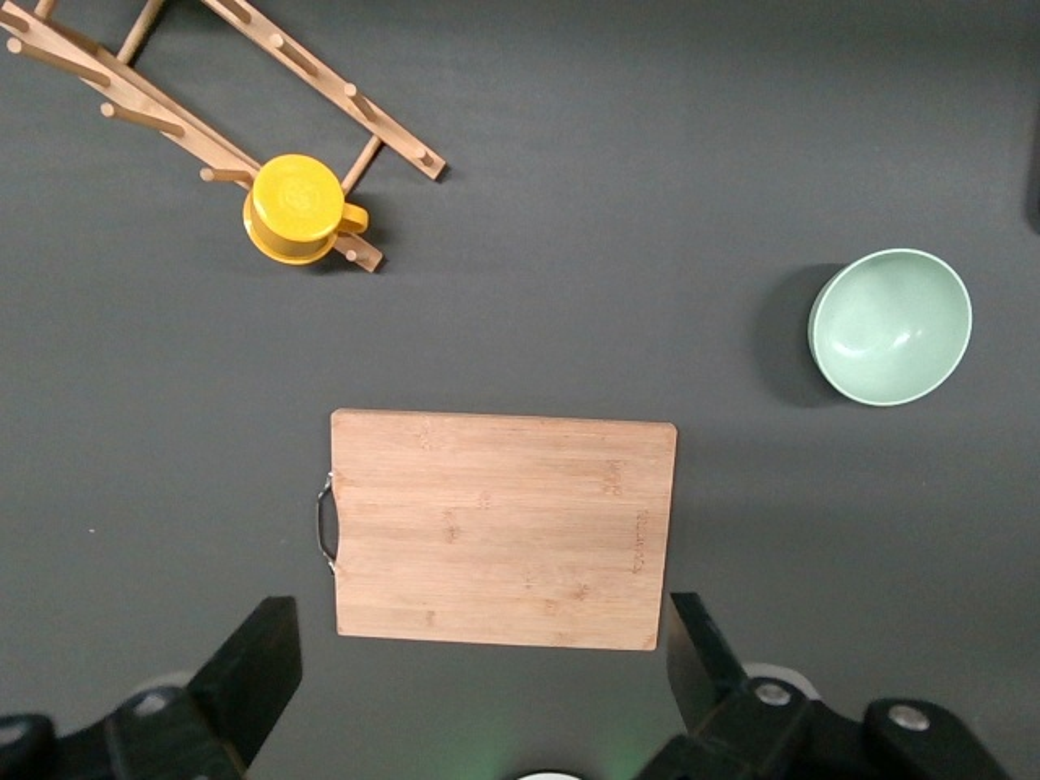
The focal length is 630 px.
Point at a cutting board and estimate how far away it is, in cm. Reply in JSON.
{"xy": [493, 528], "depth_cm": 62.2}
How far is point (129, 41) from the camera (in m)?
0.536
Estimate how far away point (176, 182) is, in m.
0.570
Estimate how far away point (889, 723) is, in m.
0.095
